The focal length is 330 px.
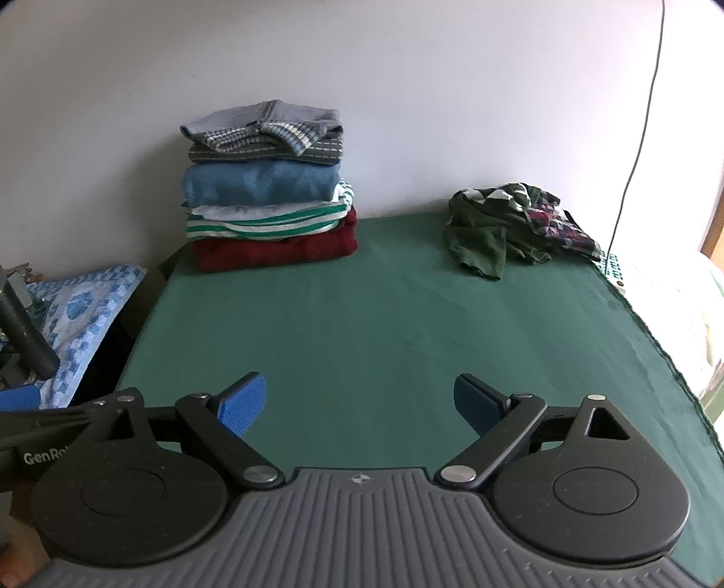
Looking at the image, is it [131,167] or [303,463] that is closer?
[303,463]

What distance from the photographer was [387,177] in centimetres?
62.2

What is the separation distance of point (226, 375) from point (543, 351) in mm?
392

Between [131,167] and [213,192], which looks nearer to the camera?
[213,192]

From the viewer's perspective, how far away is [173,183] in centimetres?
55.9

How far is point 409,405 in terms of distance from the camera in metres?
0.333

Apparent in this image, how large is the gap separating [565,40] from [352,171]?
21.70 inches

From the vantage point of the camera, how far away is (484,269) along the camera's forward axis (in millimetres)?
503

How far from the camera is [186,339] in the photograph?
413 mm

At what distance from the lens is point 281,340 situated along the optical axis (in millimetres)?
413

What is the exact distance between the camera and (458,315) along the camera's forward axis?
0.436 m

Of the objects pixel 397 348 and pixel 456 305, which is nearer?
pixel 397 348

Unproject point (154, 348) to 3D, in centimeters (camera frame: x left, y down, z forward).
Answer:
(28.8, 7.8, 39.7)

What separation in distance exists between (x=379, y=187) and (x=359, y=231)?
99 millimetres

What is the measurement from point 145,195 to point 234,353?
1.397 ft

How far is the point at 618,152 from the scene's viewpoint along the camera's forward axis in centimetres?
60.7

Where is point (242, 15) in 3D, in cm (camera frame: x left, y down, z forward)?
(20.0, -46.3, 38.9)
